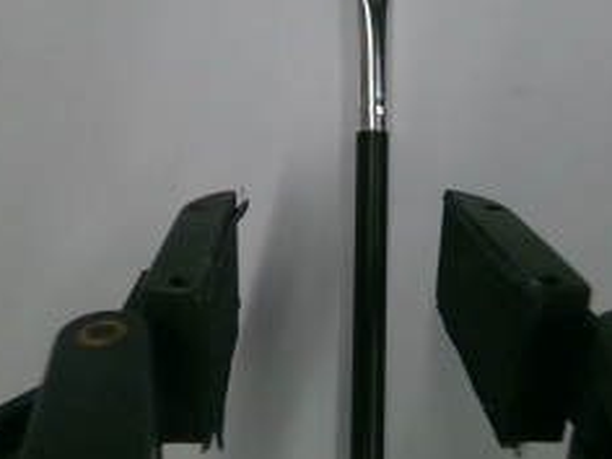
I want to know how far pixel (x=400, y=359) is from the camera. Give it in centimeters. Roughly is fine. 13 cm
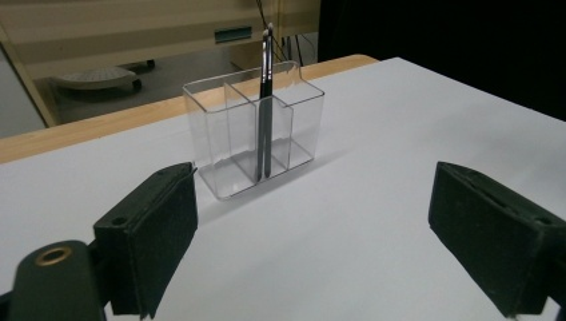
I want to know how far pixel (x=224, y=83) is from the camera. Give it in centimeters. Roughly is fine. 28 cm
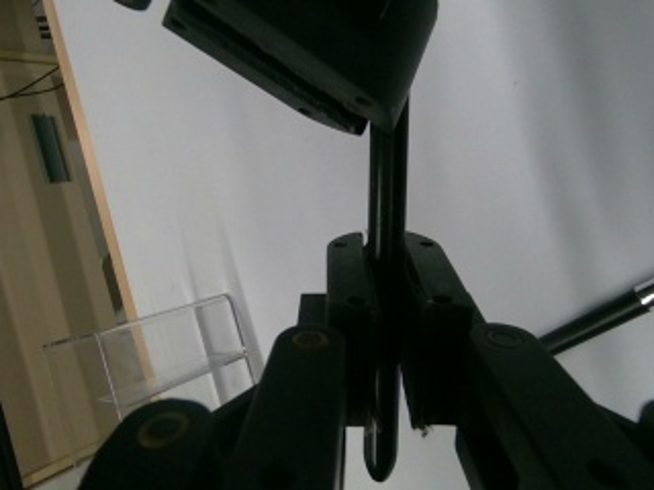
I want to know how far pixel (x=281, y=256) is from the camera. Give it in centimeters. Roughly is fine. 25 cm
